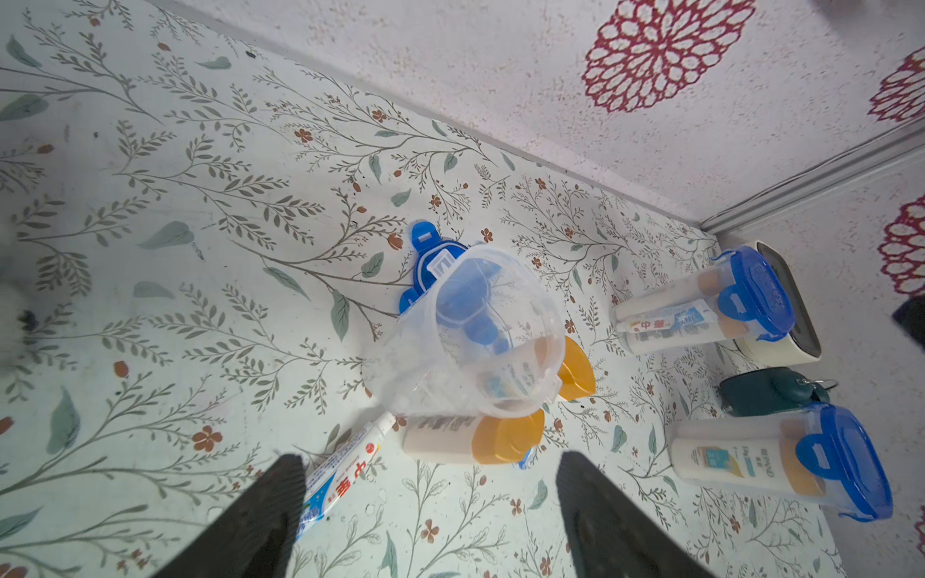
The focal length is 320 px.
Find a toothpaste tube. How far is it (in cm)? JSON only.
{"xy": [329, 482], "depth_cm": 21.4}
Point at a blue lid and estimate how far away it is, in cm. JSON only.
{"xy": [756, 299], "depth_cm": 30.7}
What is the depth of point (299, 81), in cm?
32.6
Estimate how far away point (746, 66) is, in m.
0.407
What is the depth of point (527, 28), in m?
0.346
